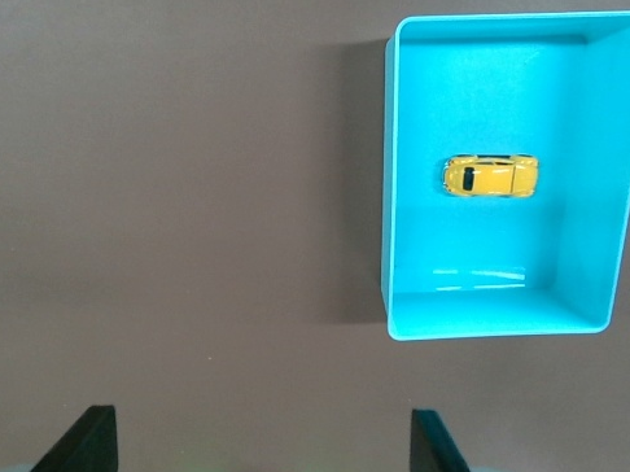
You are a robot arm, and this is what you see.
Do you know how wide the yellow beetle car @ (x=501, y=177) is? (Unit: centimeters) Probably around 4.5 cm.
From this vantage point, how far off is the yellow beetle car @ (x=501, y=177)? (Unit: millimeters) The depth is 555 mm.
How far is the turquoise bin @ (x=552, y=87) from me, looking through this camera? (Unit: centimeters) About 55.7 cm from the camera.
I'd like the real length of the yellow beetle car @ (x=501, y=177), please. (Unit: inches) I'd say 4.0 in.
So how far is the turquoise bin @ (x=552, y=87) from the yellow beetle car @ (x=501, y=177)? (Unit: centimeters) Best guess: 11.7 cm.
